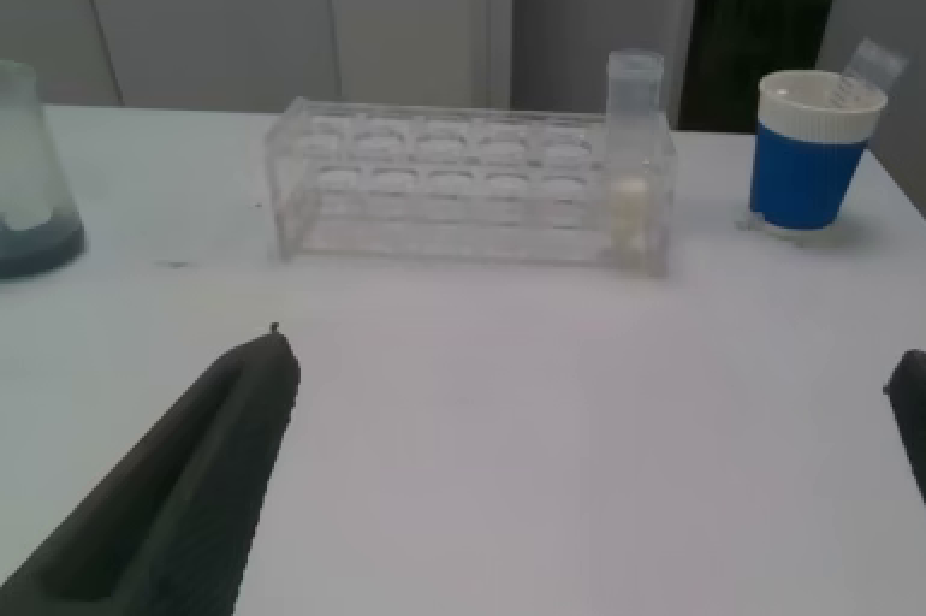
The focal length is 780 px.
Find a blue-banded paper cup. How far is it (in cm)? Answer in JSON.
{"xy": [814, 133], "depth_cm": 47.0}
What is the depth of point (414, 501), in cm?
33.0
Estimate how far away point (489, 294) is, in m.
0.454
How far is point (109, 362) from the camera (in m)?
0.396
